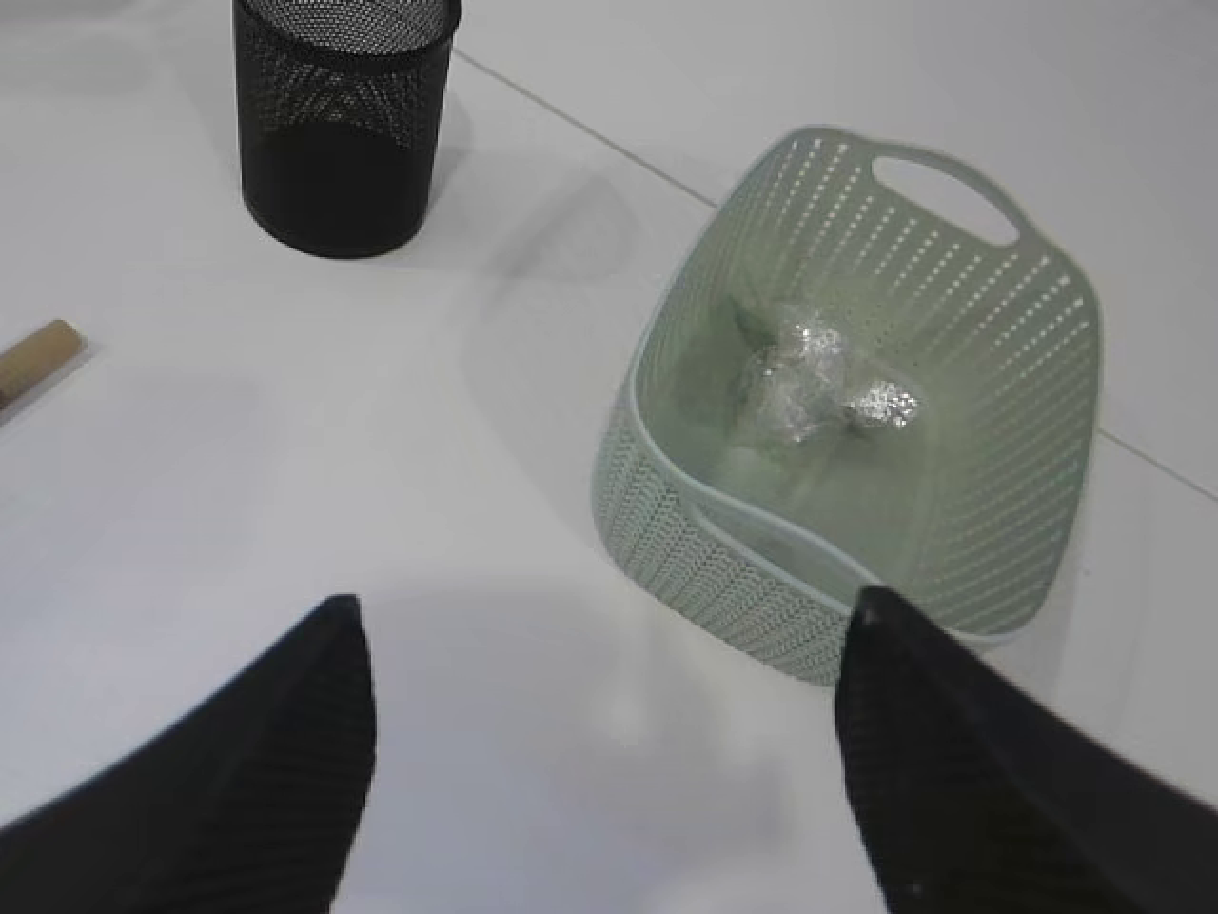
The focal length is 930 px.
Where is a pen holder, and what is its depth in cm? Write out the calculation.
Position in the image: (345, 117)
Opposite edges: (238, 129), (438, 129)
Apparent size = 438 - 238 = 200 px
True size ≈ 7.7 cm
Distance from the camera = focal length × true size / apparent size = 930 × 7.7 / 200 = 35.8 cm
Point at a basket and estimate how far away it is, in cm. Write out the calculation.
Position in the image: (1026, 494)
Opposite edges: (751, 654), (987, 180)
Apparent size = √((987 - 751)² + (654 - 180)²) = 530 px
True size ≈ 21.9 cm
Distance from the camera = focal length × true size / apparent size = 930 × 21.9 / 530 = 38.4 cm
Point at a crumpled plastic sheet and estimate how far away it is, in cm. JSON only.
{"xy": [817, 379], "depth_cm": 38.2}
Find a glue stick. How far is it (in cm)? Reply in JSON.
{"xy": [29, 364], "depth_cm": 32.5}
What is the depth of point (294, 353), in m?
0.370
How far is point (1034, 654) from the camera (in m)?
0.382
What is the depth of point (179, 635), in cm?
29.8
